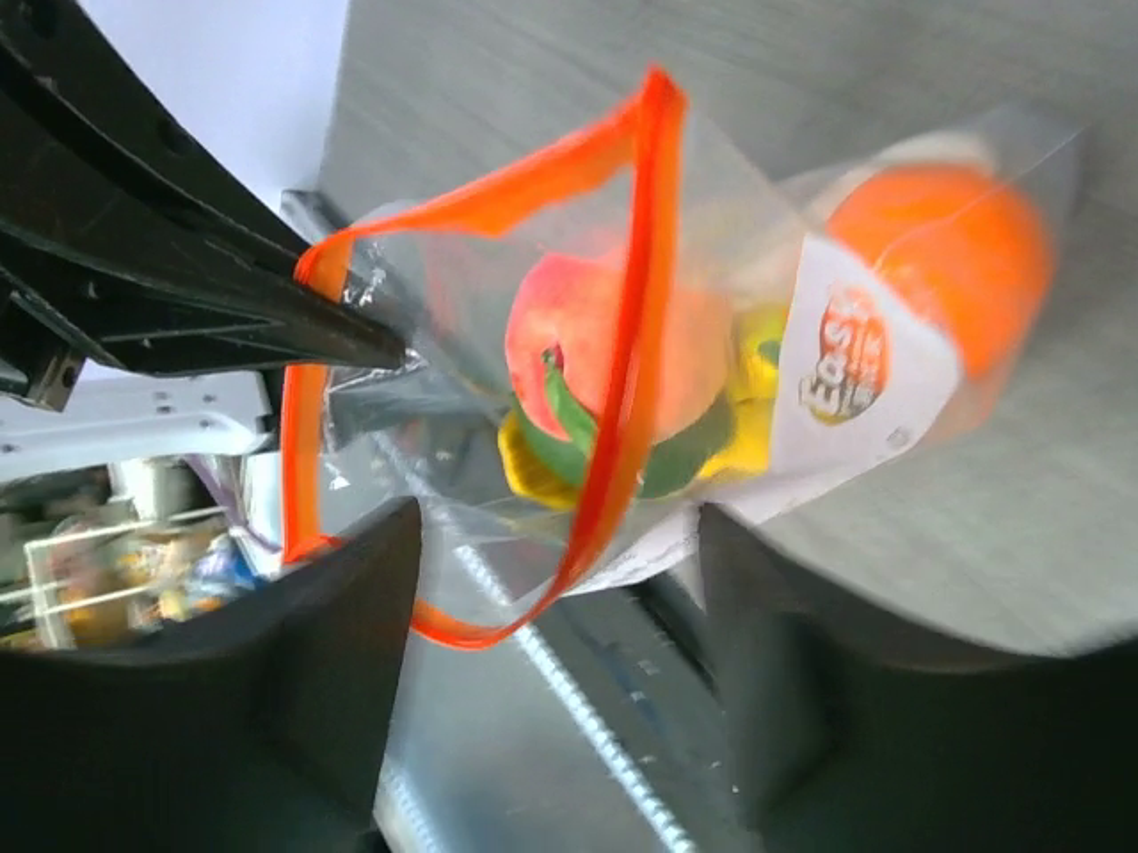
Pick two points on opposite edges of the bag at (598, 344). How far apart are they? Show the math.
Actual span ≈ 31.1 cm
Opposite edges: (283, 488), (1069, 132)
Span in the image = √((1069 - 283)² + (488 - 132)²) = 863 px
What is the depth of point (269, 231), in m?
0.180
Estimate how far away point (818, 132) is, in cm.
32.3
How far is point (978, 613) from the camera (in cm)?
30.5
